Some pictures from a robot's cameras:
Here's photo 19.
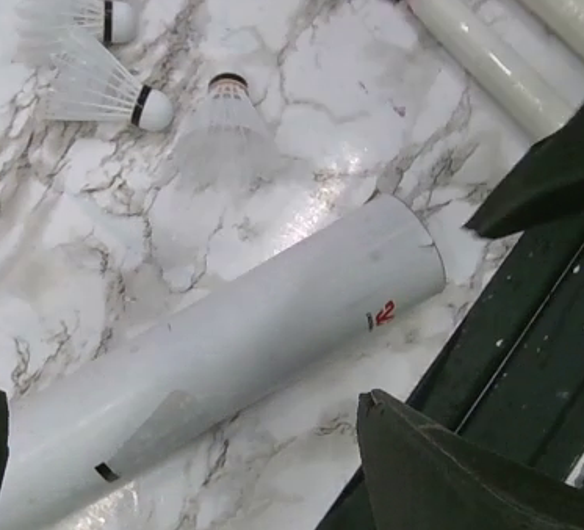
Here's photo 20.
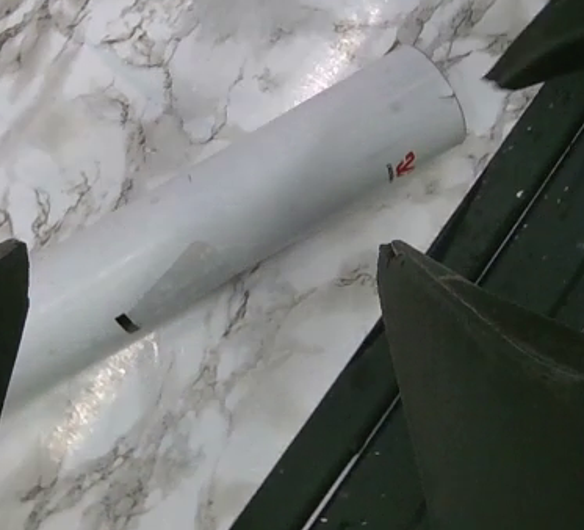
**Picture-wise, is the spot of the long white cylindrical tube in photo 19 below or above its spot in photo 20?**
below

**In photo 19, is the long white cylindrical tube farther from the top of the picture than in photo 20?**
yes

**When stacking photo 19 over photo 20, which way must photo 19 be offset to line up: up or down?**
up

